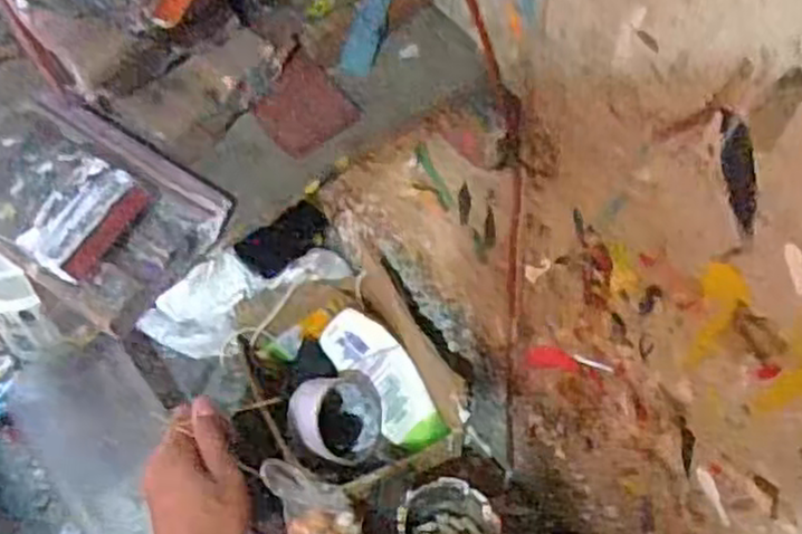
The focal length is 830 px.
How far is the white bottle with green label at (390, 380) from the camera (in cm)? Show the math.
Opposite edges: (338, 313), (430, 445)
Real span ≈ 16.1 cm
Apparent span = √((430 - 338)² + (445 - 313)²) = 161 px
Distance from the camera = focal length × real span / apparent span = 830 × 16.1 / 161 = 83.0 cm
